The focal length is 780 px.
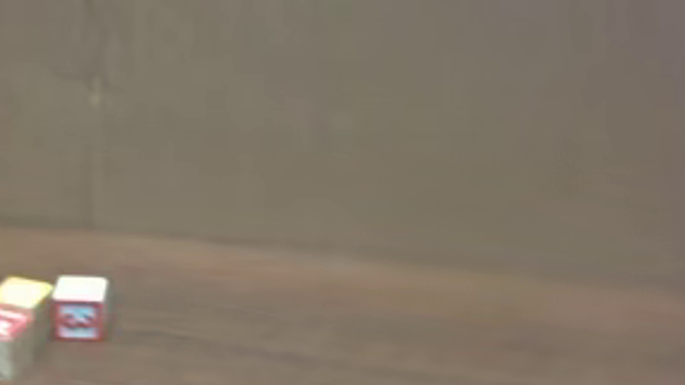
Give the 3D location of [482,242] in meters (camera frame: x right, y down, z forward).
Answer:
(0.106, 0.041, 0.638)

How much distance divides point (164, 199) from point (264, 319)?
0.518ft

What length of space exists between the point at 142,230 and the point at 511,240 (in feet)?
0.96

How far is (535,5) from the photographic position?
0.58m

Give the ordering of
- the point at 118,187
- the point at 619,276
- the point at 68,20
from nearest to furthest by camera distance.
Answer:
the point at 68,20 → the point at 118,187 → the point at 619,276

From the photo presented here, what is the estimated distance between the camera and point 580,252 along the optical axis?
2.109ft

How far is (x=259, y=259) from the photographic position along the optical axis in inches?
23.84

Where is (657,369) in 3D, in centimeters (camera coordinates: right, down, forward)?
(19.4, 11.3, 52.4)

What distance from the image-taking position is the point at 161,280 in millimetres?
548

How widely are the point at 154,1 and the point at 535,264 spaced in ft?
1.17

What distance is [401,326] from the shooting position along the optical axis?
0.53 metres

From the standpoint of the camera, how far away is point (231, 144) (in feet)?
1.98

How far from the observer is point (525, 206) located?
62.9cm

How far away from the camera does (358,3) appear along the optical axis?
22.54 inches

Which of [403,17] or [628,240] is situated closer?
[403,17]

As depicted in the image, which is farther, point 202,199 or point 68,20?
point 202,199

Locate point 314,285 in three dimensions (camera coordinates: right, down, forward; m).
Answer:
(-0.021, 0.068, 0.572)

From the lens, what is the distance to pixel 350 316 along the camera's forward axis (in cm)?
53.4

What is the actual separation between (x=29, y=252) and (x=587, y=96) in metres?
0.42

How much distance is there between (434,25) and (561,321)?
0.23 meters

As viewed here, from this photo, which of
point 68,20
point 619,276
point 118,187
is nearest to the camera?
point 68,20

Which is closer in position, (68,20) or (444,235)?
(68,20)
